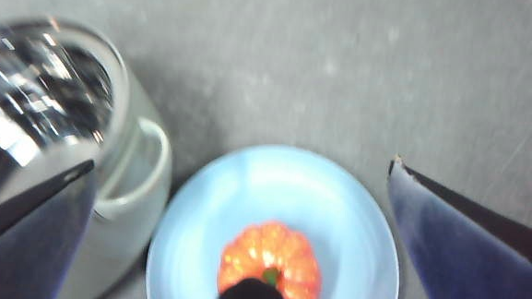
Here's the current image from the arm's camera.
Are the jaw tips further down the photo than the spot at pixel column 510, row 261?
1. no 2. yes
1.

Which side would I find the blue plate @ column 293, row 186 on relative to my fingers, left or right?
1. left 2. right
2.

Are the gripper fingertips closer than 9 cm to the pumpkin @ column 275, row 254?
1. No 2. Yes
1.

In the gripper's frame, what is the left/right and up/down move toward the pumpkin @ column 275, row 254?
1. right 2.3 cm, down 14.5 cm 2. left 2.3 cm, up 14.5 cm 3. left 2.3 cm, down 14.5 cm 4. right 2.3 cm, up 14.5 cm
1.

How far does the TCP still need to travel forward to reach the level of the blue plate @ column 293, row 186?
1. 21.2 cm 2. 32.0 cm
1.

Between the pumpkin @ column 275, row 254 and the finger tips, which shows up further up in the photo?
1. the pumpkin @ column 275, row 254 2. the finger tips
2.

